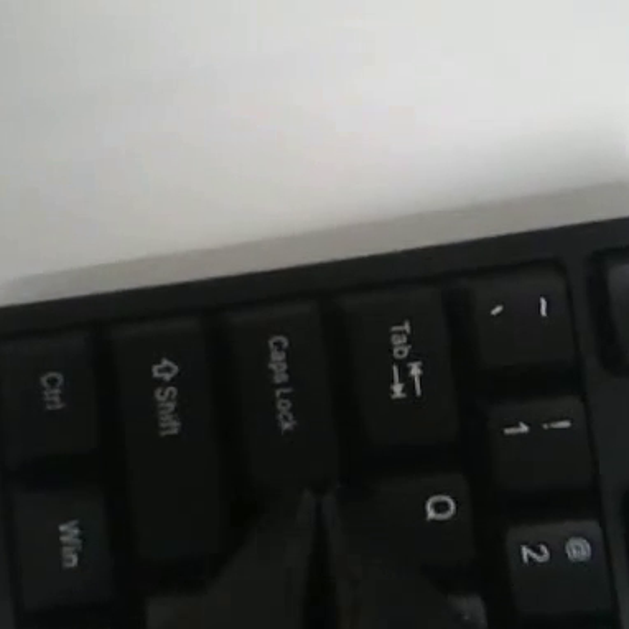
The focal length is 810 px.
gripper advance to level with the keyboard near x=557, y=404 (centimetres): 1.3
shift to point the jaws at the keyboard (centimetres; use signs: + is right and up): [3.7, 2.4]
